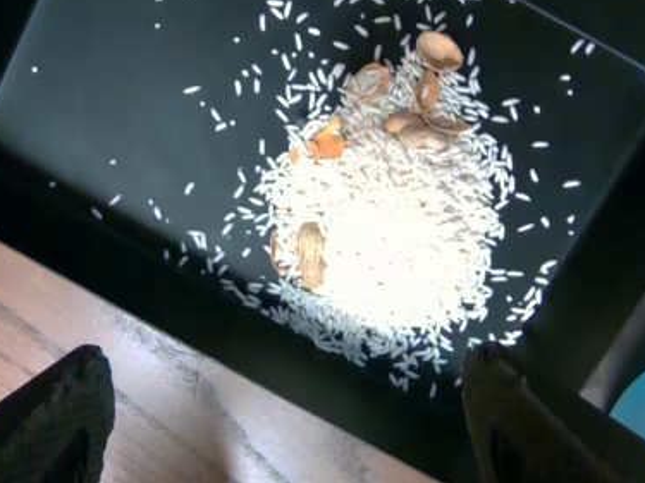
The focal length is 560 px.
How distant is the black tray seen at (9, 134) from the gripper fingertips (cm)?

about 20.0 centimetres

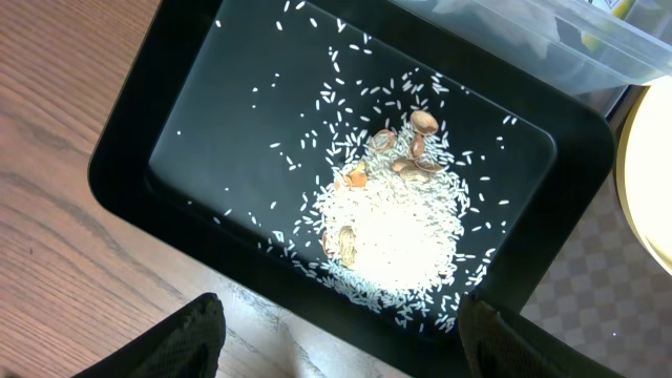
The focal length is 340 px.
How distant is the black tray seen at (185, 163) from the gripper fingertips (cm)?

about 19.2 centimetres

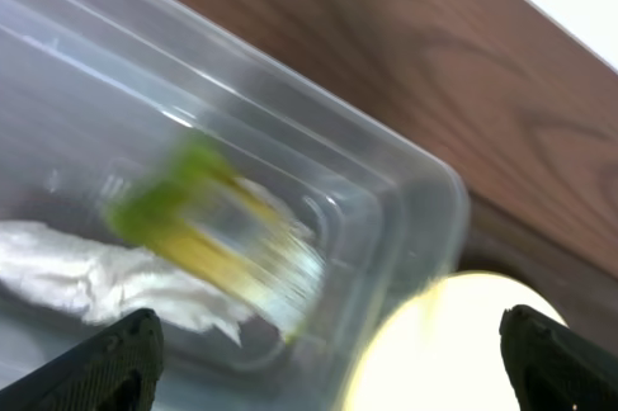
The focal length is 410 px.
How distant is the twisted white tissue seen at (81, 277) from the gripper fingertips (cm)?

about 13.4 centimetres

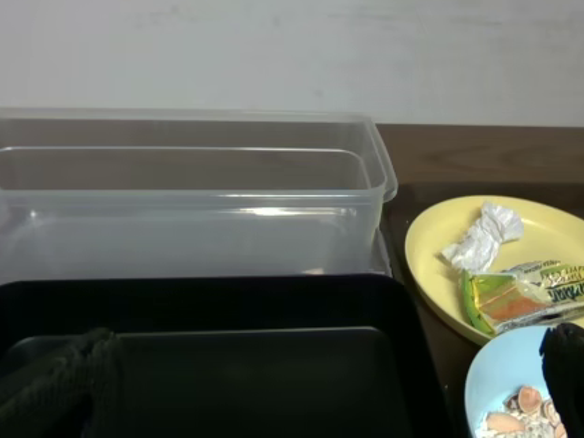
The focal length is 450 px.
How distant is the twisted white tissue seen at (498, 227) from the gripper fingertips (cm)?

about 31.4 centimetres

